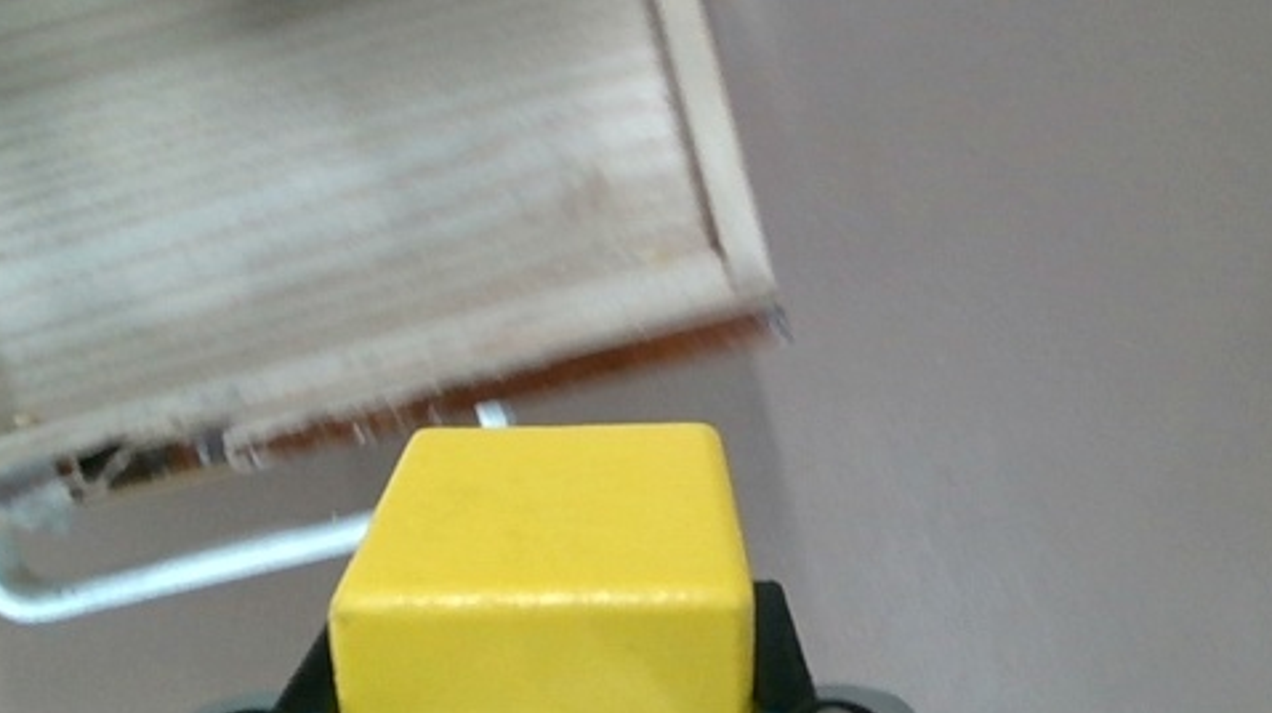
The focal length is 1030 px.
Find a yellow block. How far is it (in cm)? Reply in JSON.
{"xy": [546, 639], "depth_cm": 12.4}
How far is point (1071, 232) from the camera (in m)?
0.411
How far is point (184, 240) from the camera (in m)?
0.320
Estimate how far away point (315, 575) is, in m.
0.439
